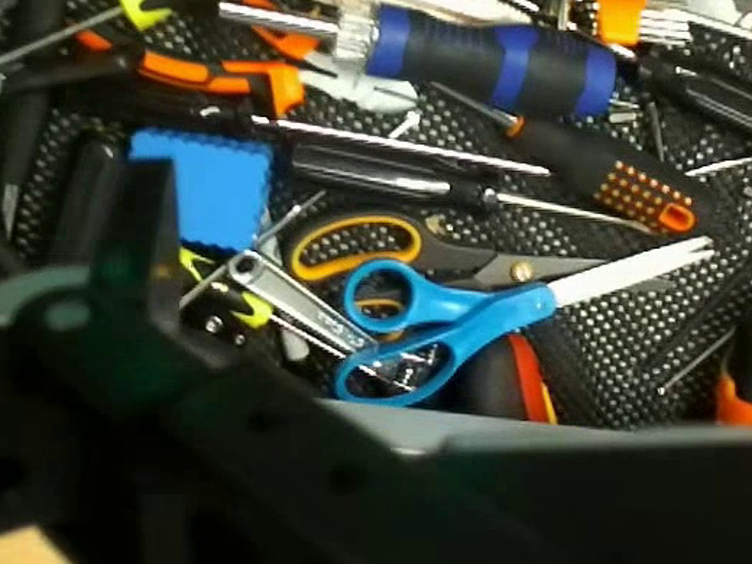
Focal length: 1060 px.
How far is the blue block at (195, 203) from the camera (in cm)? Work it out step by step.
True span: about 5.2 cm
Endpoints: (190, 240), (205, 137)
Span in pixels = sqrt((205 - 190)^2 + (240 - 137)^2) = 104 px
Distance from the camera = focal length * true span / span in pixels = 1060 * 5.2 / 104 = 53.0 cm
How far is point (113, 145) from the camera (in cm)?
53.4
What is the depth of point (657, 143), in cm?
55.9
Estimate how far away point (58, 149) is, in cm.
54.3
